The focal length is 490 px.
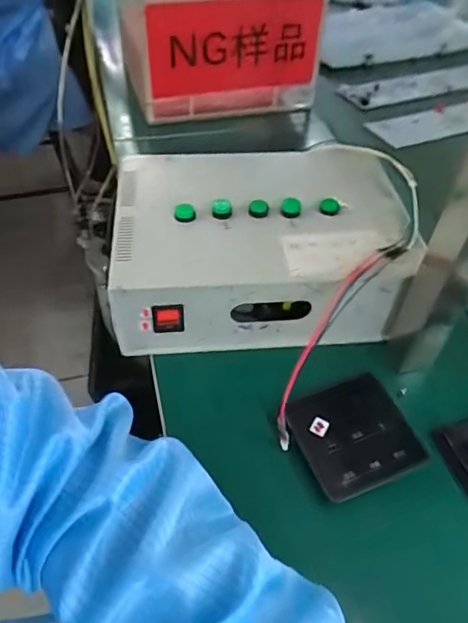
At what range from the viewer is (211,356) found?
428mm

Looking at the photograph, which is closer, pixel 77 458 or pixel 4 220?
pixel 77 458

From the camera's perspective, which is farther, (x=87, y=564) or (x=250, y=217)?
(x=250, y=217)

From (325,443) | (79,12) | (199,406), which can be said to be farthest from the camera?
(79,12)

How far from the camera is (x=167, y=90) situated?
0.676 metres

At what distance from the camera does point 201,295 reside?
0.376 metres

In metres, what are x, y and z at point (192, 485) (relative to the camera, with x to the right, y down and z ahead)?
(-0.023, 0.098, 0.277)

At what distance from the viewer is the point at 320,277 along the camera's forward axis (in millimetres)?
376

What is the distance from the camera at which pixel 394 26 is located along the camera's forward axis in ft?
3.062

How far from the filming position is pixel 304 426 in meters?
0.363

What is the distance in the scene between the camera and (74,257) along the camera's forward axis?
5.647 feet

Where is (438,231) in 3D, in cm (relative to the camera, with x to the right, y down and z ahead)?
(14.6, -5.7, 35.0)

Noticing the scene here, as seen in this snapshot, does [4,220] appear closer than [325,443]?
No

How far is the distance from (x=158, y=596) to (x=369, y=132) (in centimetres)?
70.2

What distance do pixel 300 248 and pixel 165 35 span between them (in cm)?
37.4

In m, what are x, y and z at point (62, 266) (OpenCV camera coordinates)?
(-0.605, -0.159, 1.738)

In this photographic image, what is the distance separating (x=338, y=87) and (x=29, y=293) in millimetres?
1420

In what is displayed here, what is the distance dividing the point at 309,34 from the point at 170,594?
0.665 metres

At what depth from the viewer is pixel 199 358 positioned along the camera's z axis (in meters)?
0.428

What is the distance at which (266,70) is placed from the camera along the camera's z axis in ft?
2.195

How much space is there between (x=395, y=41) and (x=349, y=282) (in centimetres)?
78.5

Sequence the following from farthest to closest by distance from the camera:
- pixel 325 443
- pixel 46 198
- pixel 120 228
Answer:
pixel 46 198
pixel 120 228
pixel 325 443

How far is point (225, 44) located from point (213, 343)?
0.422 m
